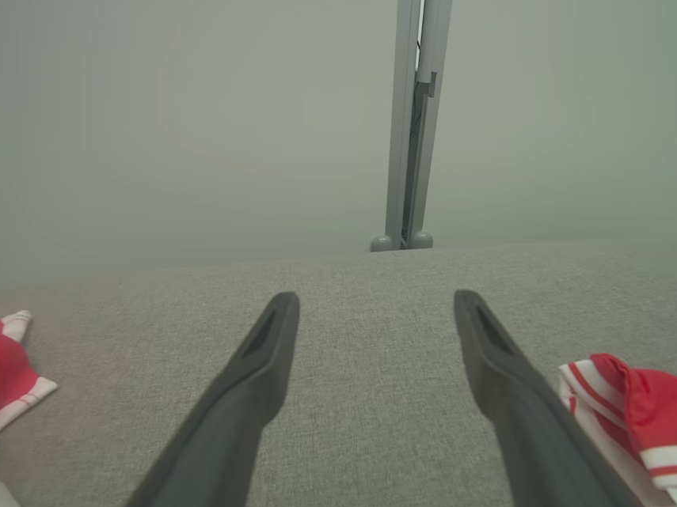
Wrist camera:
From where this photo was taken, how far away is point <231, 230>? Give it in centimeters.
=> 66 centimeters.
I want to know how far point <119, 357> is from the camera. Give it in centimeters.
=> Maybe 26 centimeters.
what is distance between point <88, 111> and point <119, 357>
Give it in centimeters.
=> Somewhere around 44 centimeters.
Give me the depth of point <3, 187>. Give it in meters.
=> The depth is 0.60 meters.
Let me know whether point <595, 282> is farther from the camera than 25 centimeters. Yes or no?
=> Yes
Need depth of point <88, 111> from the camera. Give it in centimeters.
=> It's 56 centimeters away.
